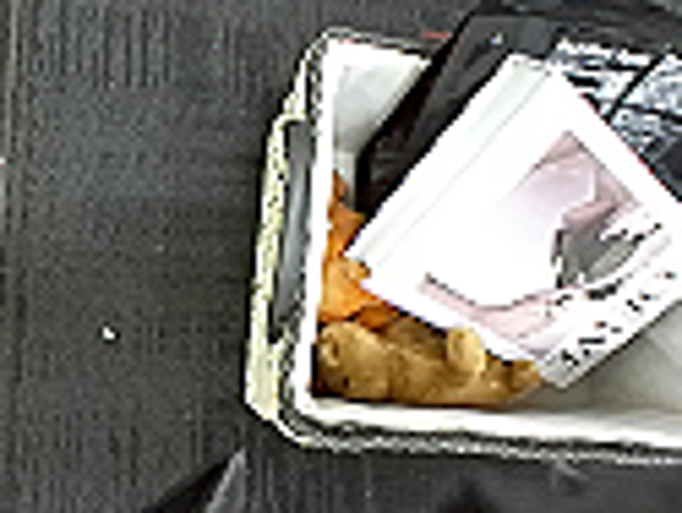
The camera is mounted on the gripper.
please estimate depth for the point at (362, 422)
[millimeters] 302 millimeters
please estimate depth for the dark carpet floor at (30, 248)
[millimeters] 409 millimeters
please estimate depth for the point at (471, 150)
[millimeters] 315 millimeters
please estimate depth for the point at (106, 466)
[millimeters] 397 millimeters
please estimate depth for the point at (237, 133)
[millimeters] 490 millimeters
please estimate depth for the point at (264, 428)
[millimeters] 447 millimeters
